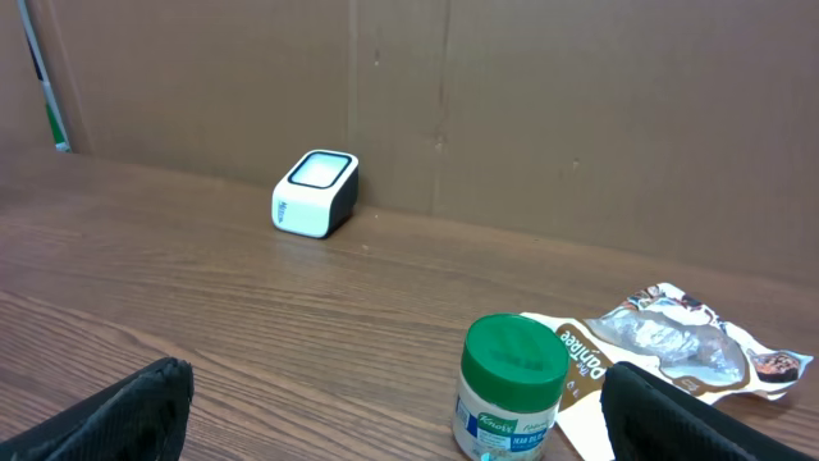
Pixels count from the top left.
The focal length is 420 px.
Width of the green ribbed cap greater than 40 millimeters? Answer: yes
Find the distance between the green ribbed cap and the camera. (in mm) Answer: 256
